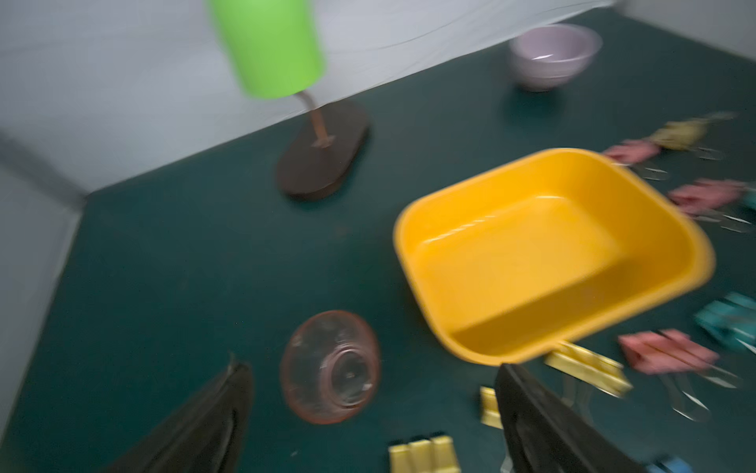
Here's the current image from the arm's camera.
Question: What's the sideways correction so the jaws line up with the pink clip seen at <665, 352> (metres)?
Answer: Right by 0.249 m.

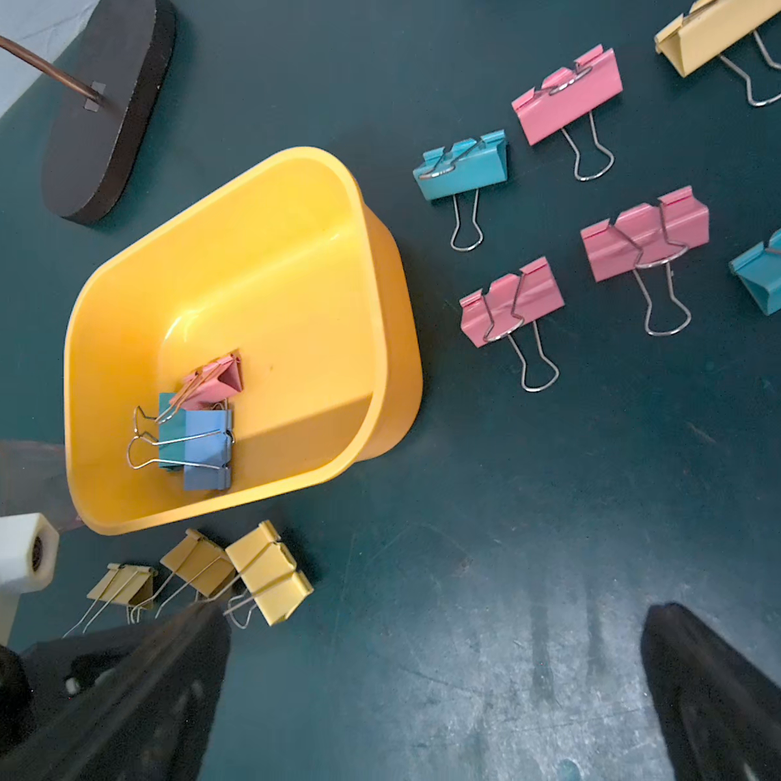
Question: What's the sideways correction so the jaws line up with the pink clip seen at <575, 90> (metres)?
Answer: Right by 0.077 m.

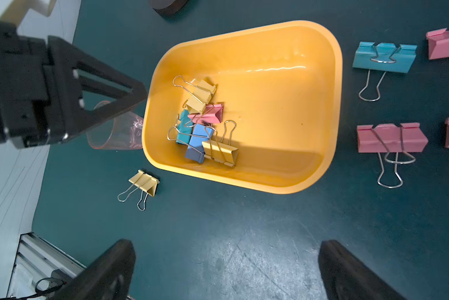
Question: What's the sideways correction so the jaws line up with the pink clip seen at <443, 45> (metres)?
Answer: Right by 0.211 m.

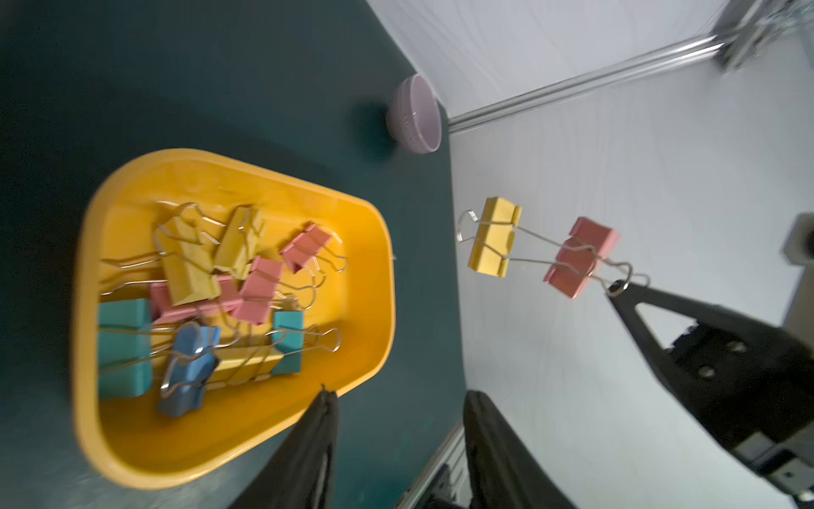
Question: What's the sideways correction so the jaws line up with the pale yellow clip seen at <193, 285> (metres)?
Answer: Left by 0.131 m.

